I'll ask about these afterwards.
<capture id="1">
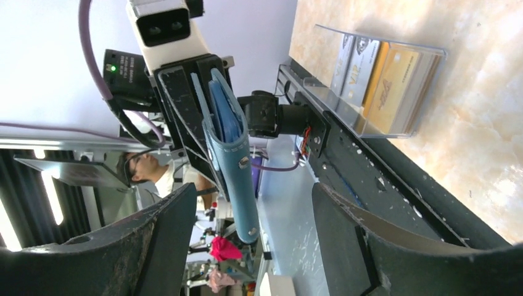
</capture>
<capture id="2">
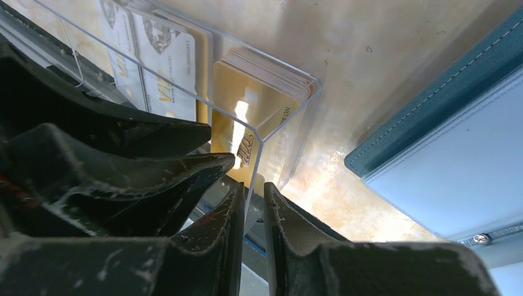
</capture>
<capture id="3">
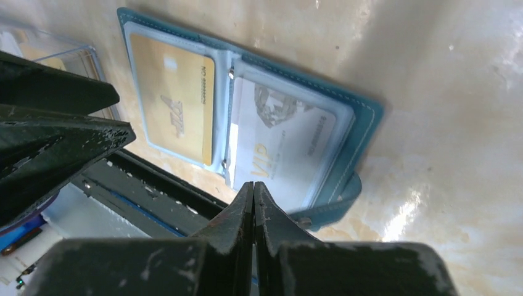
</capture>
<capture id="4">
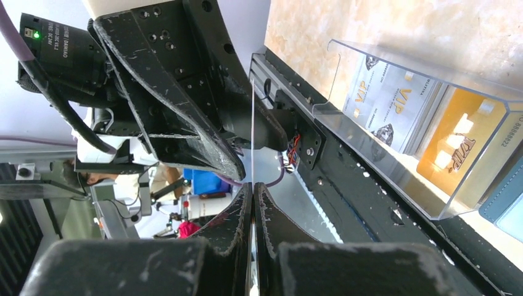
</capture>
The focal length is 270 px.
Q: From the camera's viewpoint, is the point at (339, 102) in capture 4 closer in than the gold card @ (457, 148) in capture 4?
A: Nope.
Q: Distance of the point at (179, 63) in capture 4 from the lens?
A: 175mm.
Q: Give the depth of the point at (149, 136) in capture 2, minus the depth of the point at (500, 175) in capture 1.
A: -54mm.
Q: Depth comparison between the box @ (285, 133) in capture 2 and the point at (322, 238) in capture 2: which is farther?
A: The box @ (285, 133) in capture 2.
